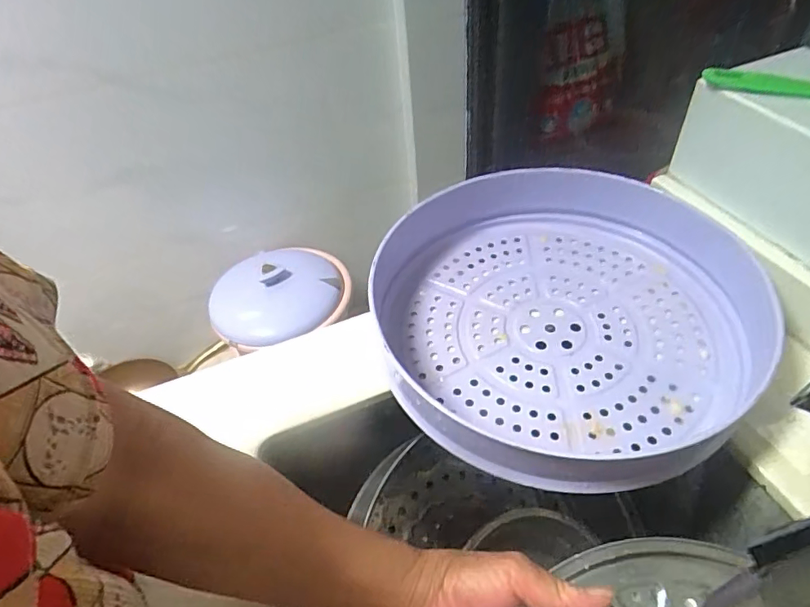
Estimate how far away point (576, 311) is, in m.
0.422
